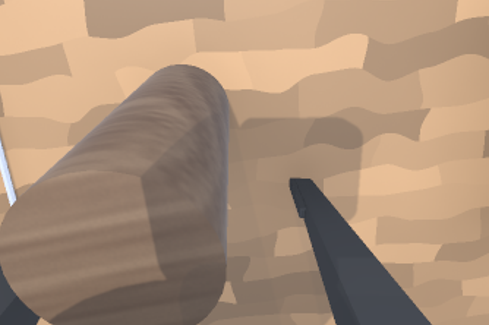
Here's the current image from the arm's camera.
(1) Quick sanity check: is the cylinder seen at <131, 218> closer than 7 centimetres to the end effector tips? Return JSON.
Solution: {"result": false}
